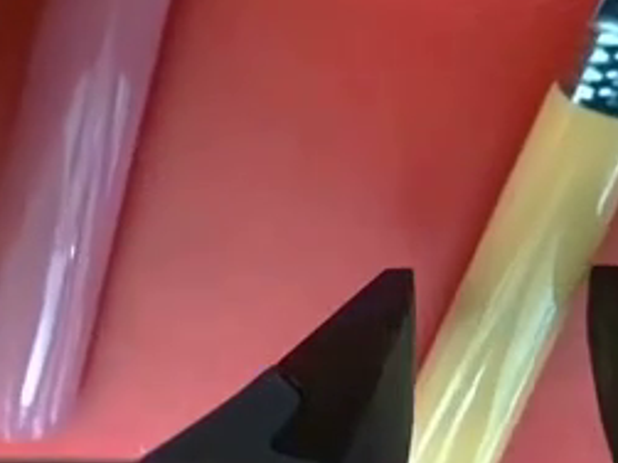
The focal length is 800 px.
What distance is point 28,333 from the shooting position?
12.4cm

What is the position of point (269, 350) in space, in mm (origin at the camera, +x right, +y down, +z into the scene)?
(-5, 18, 126)

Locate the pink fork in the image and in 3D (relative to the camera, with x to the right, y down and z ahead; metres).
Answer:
[84,195], at (-0.029, -0.005, 0.109)

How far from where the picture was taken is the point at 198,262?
0.393 ft

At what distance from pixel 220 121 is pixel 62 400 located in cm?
5.5

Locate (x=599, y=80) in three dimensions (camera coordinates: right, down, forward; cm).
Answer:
(3.4, -1.7, 8.7)

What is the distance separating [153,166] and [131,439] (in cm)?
5.4

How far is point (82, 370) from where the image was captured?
13.3 cm

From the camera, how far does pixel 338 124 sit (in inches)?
4.03

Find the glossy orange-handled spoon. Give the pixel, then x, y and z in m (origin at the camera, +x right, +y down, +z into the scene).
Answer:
(552,242), at (0.031, 0.001, 0.099)

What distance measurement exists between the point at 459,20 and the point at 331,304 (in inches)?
1.86

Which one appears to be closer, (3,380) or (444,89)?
(444,89)

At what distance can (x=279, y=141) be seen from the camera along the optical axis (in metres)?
0.106

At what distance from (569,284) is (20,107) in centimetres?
7.5

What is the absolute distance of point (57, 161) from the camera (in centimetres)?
10.6

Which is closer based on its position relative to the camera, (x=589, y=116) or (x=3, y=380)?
(x=589, y=116)

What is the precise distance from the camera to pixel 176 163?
0.365ft

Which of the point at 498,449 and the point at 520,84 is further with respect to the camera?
the point at 498,449

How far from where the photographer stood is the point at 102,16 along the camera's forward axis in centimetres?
9.4
